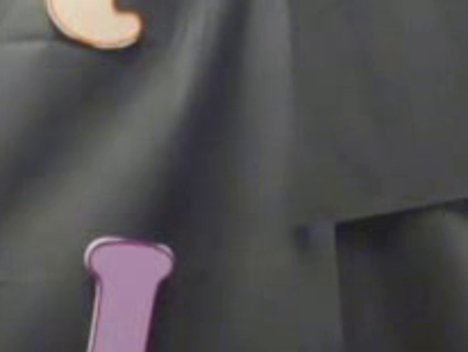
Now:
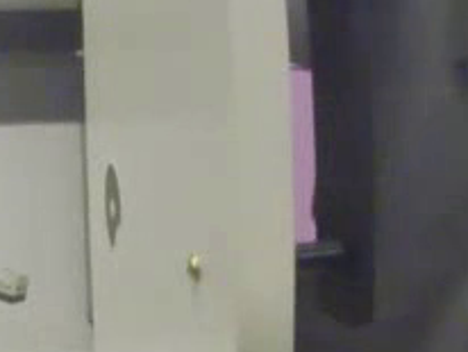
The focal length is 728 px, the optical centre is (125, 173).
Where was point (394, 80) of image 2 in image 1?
[224, 245]
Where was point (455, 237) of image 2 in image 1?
out of view
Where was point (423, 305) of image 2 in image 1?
out of view
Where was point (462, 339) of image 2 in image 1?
out of view
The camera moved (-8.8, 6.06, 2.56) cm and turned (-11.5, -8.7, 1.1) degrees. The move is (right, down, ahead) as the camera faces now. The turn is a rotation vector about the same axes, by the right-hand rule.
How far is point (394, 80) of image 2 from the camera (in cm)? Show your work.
Match in image 1: (224, 245)
Lens distortion: too large to triangulate
Depth ≈ 101.9 cm
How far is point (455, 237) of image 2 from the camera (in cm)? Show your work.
Match in image 1: out of view, so can't triangulate
Depth ≈ 101.7 cm
